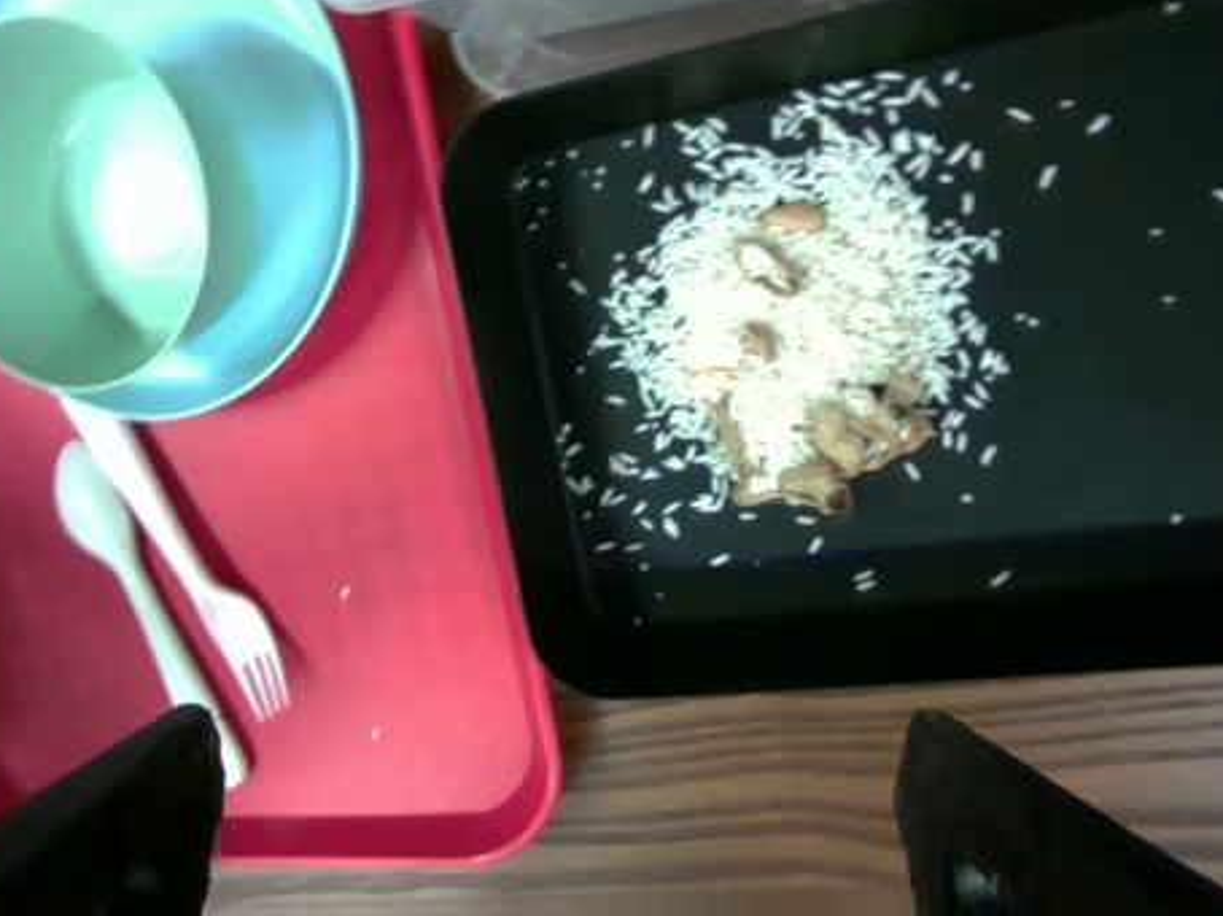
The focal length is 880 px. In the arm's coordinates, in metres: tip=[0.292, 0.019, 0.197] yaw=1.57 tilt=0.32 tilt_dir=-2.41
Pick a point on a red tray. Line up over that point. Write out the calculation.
Red tray: pixel (335, 472)
Where the gripper would land: (696, 421)
Error right in the picture ≈ -0.134 m
Error up in the picture ≈ -0.026 m
Picture right, in the arm's axes = (cos(yaw), sin(yaw)) = (cos(1.57), sin(1.57)) = (0.001, 1.000)
Picture up, in the arm's axes = (-sin(yaw), cos(yaw)) = (-1.000, 0.001)
Move = error right · picture right + error up · picture up = -0.134 · (0.001, 1.000) + (-0.026) · (-1.000, 0.001) = (0.026, -0.134) m
Goal = tip + move = (0.292, 0.019) + (0.026, -0.134) = (0.318, -0.115) m
Distance to move = √(0.026² + (-0.134)²) = 0.136 m
Lined up before moving (within 0.02 m)? 0.136 ≥ 0.02, so no
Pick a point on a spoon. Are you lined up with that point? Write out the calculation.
Spoon: pixel (90, 507)
Where the gripper would land: (696, 421)
Error right in the picture ≈ -0.245 m
Error up in the picture ≈ -0.047 m
Picture right, in the arm's axes = (cos(yaw), sin(yaw)) = (cos(1.57), sin(1.57)) = (0.001, 1.000)
Picture up, in the arm's axes = (-sin(yaw), cos(yaw)) = (-1.000, 0.001)
Move = error right · picture right + error up · picture up = -0.245 · (0.001, 1.000) + (-0.047) · (-1.000, 0.001) = (0.047, -0.245) m
Goal = tip + move = (0.292, 0.019) + (0.047, -0.245) = (0.339, -0.226) m
Distance to move = √(0.047² + (-0.245)²) = 0.249 m
Lined up (within 0.02 m)? 0.249 ≥ 0.02, so no
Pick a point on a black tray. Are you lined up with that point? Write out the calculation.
Black tray: pixel (1216, 408)
Where the gripper would land: (696, 421)
Error right in the picture ≈ 0.150 m
Error up in the picture ≈ 0.011 m
Picture right, in the arm's axes = (cos(yaw), sin(yaw)) = (cos(1.57), sin(1.57)) = (0.001, 1.000)
Picture up, in the arm's axes = (-sin(yaw), cos(yaw)) = (-1.000, 0.001)
Move = error right · picture right + error up · picture up = 0.150 · (0.001, 1.000) + 0.011 · (-1.000, 0.001) = (-0.011, 0.150) m
Goal = tip + move = (0.292, 0.019) + (-0.011, 0.150) = (0.281, 0.169) m
Distance to move = √((-0.011)² + 0.150²) = 0.150 m
Lined up (within 0.02 m)? 0.150 ≥ 0.02, so no
